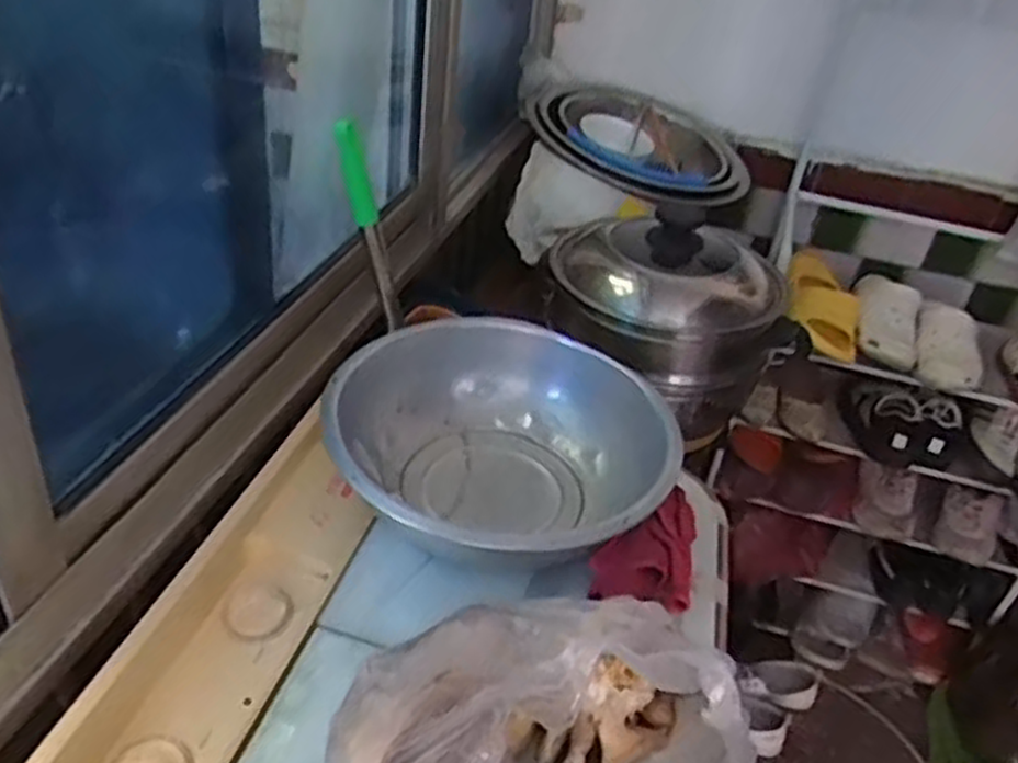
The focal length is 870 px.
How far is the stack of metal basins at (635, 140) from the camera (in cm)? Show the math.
Edge pixels: (525, 105), (750, 185)
True span ≈ 39.1 cm
Span in pixels = √((750 − 525)² + (185 − 105)²) = 239 px
Distance = focal length × true span / span in pixels = 870 × 39.1 / 239 = 142.3 cm
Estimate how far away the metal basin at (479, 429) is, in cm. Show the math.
Edge pixels: (324, 443), (683, 443)
True span ≈ 34.6 cm
Span in pixels = 683 − 324 = 359 px
Distance = focal length × true span / span in pixels = 870 × 34.6 / 359 = 83.8 cm
